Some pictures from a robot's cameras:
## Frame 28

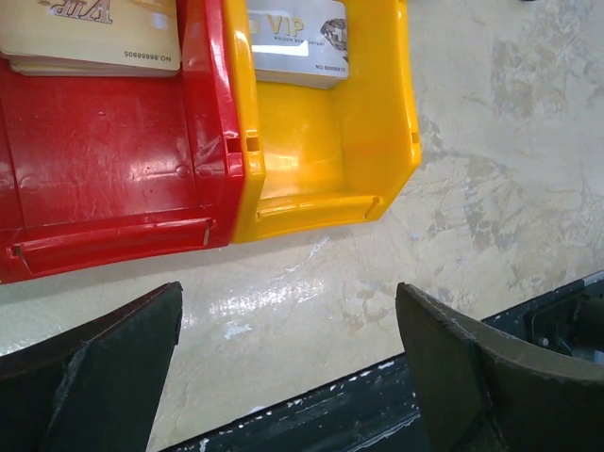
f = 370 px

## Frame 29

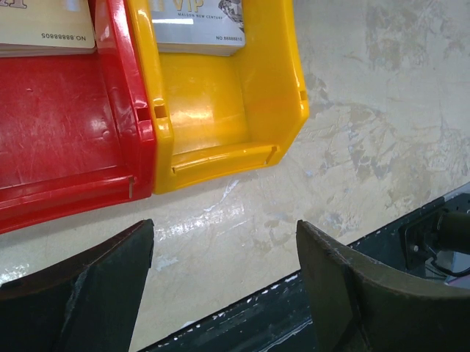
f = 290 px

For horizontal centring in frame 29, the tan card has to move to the right.
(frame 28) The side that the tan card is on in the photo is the left.
